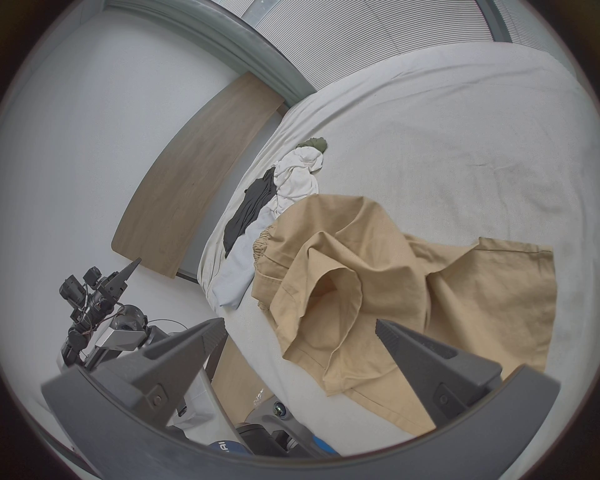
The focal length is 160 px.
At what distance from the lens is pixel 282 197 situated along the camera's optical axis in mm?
434

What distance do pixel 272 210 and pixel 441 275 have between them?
394 mm

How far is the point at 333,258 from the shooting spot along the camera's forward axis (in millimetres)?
178

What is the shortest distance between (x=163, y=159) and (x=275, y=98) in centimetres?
93.8

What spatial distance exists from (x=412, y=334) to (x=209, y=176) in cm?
102.9

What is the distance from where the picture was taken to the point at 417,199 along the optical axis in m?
0.206

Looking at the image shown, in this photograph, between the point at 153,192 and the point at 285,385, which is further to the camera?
the point at 153,192

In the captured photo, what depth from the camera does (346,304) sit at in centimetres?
18.0

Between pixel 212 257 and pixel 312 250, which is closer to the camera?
pixel 312 250

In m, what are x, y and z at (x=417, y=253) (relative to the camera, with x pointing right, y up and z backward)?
(0.112, -0.013, -0.132)

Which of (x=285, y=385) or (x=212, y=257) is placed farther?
(x=212, y=257)

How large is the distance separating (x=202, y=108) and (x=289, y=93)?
0.656 metres

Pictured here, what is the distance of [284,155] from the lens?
0.628m

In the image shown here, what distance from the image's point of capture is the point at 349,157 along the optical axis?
353mm

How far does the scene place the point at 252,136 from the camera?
3.102 ft

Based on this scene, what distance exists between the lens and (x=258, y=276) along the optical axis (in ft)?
0.789

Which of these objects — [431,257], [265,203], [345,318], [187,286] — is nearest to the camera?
[431,257]

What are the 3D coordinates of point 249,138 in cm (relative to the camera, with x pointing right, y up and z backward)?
(-32.9, 67.4, -93.7)

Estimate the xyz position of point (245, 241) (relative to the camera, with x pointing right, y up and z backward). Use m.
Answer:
(-0.163, -0.003, -0.475)

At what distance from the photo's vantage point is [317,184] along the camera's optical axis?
1.282 ft

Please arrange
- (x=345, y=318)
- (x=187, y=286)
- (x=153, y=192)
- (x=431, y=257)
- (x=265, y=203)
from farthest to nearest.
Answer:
(x=187, y=286)
(x=153, y=192)
(x=265, y=203)
(x=345, y=318)
(x=431, y=257)

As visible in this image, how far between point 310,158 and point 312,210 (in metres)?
0.228

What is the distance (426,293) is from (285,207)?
14.06 inches
